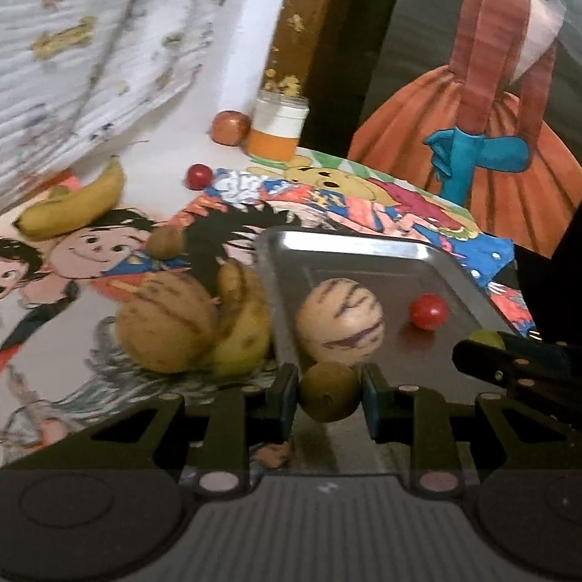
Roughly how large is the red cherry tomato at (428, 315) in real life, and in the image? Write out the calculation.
Physical size ~ 2.9 cm
Edge pixels: (428, 293), (428, 331)
Size in the image = 331 - 293 = 38 px
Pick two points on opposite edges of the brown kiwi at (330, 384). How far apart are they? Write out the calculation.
Physical size ~ 2.2 cm
Edge pixels: (330, 362), (330, 422)
Size in the image = 422 - 362 = 60 px
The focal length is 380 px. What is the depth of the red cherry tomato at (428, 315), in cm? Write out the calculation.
Depth = focal length * physical size / size in the image = 380 * 2.9 / 38 = 29.0 cm
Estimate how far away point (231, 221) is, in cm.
36.1
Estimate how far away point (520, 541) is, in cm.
4.0
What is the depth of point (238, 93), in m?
0.609
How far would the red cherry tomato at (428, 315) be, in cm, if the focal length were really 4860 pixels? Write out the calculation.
Depth = focal length * physical size / size in the image = 4860 * 2.9 / 38 = 370.9 cm
